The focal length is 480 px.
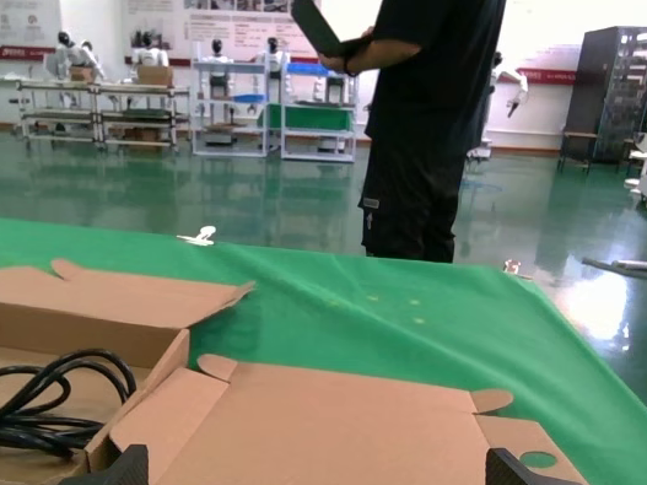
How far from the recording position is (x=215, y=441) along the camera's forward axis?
357 mm

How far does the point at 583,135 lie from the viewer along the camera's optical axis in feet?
18.954

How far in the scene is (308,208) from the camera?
3.863 meters

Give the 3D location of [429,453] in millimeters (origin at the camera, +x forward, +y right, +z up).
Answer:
(373, 83, -165)

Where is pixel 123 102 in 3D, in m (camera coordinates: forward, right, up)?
(5.763, -2.424, 1.695)

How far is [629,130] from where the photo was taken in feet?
18.702

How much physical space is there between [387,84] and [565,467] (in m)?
1.218

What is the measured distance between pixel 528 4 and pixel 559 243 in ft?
12.291

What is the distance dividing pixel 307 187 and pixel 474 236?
1685 millimetres

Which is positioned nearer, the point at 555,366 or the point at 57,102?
the point at 555,366

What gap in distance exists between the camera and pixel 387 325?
61.2 centimetres

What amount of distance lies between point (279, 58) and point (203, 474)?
5609mm

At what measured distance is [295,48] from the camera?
6091 mm

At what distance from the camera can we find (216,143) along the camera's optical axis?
579.1 centimetres

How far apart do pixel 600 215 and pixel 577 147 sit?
81.54 inches

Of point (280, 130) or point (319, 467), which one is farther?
point (280, 130)

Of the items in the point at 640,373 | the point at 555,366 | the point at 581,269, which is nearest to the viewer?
the point at 555,366

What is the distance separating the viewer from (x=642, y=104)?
562.8 centimetres

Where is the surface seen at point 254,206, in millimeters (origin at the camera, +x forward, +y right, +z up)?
(3795, -544, 279)

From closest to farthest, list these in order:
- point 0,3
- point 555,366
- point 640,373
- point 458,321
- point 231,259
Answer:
point 555,366
point 458,321
point 231,259
point 640,373
point 0,3

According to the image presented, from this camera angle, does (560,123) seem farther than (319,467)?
Yes

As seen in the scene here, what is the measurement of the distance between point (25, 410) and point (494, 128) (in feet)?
21.457

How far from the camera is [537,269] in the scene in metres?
2.941
